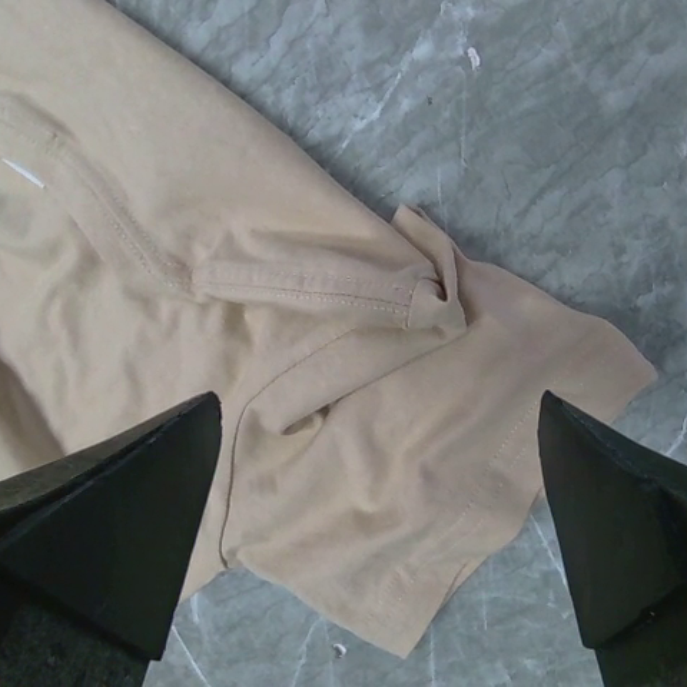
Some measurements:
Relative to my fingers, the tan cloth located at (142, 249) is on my left.
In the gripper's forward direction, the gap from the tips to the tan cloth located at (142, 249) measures 4.5in.
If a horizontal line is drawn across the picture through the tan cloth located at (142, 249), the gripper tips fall below it.
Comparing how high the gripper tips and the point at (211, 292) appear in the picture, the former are lower.
